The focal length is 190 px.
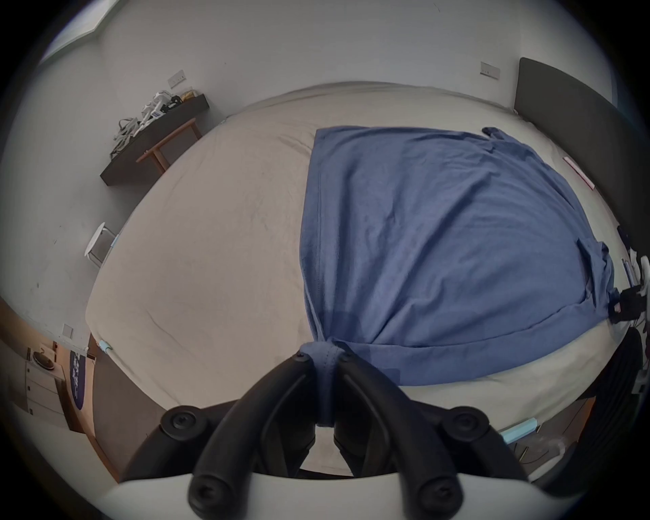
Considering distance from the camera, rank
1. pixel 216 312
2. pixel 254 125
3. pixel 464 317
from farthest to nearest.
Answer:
pixel 254 125, pixel 216 312, pixel 464 317

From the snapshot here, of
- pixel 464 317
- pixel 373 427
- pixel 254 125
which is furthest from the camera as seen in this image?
pixel 254 125

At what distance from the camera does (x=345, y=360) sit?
8.5cm

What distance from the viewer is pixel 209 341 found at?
17.4cm

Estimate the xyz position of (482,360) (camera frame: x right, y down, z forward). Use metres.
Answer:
(0.138, 0.087, 0.117)

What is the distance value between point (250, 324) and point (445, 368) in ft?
0.62

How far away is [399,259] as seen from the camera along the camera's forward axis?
0.620 ft

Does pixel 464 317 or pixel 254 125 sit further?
pixel 254 125

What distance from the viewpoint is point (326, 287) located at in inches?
7.18

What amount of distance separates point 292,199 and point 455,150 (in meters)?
0.36

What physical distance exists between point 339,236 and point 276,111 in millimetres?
793

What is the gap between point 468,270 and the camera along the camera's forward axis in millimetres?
166

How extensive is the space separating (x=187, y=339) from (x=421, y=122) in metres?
0.68

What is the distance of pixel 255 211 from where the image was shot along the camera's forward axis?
0.27 metres

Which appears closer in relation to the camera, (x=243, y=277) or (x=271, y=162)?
(x=243, y=277)

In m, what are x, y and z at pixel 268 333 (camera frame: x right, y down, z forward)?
(-0.055, 0.070, 0.172)

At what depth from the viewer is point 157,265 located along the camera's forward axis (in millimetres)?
253

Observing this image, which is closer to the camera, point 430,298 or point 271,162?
point 430,298

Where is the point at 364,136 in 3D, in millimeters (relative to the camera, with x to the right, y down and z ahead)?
(85, -270, 357)

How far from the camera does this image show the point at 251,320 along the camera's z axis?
18.2 cm

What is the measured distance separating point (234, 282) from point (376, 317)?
0.532ft

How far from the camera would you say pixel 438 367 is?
0.416ft

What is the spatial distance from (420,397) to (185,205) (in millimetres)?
504
